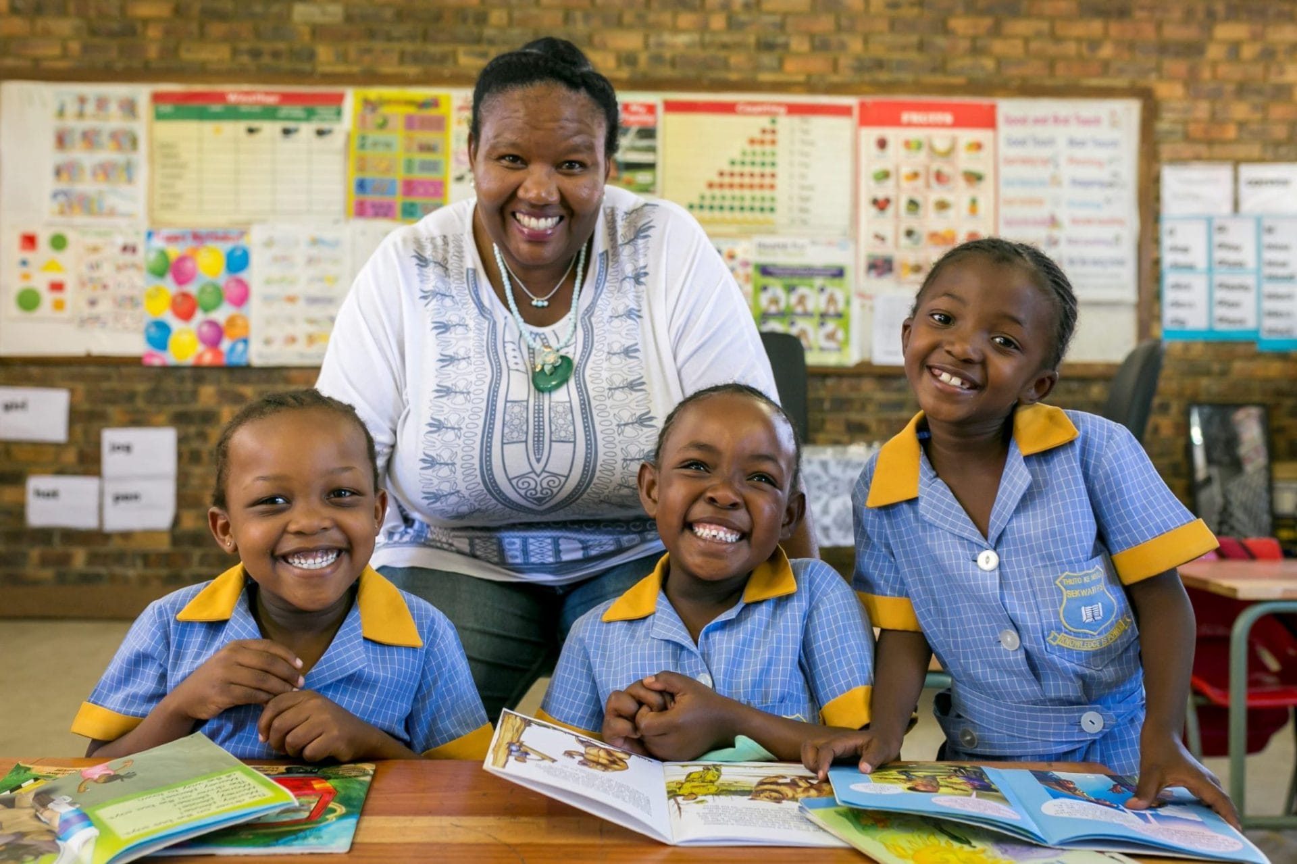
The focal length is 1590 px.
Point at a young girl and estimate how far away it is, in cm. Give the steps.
Position in the image: (1021, 550)
Edge pixels: (954, 249), (1135, 804)
Size in pixels = sqrt((1135 - 954)^2 + (804 - 249)^2) = 584 px
Real size ≈ 64.6 cm
Depth = focal length * real size / size in pixels = 1590 * 64.6 / 584 = 175.9 cm
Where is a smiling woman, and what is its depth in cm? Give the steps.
Position in the image: (531, 366)
Edge pixels: (489, 708), (572, 44)
Size in pixels = sqrt((572 - 489)^2 + (708 - 44)^2) = 669 px
Real size ≈ 88.5 cm
Depth = focal length * real size / size in pixels = 1590 * 88.5 / 669 = 210.3 cm
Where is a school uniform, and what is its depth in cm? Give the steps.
Position in the image: (349, 673)
Edge pixels: (112, 662), (470, 677)
Size in pixels = sqrt((470 - 112)^2 + (677 - 662)^2) = 358 px
Real size ≈ 38.2 cm
Depth = focal length * real size / size in pixels = 1590 * 38.2 / 358 = 169.7 cm
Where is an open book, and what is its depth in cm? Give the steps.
Position in the image: (659, 789)
Edge pixels: (488, 752), (843, 844)
Size in pixels = sqrt((843 - 488)^2 + (844 - 752)^2) = 367 px
Real size ≈ 32.6 cm
Depth = focal length * real size / size in pixels = 1590 * 32.6 / 367 = 141.2 cm
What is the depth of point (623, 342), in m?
2.110
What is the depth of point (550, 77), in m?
1.998
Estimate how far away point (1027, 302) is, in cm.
176.9
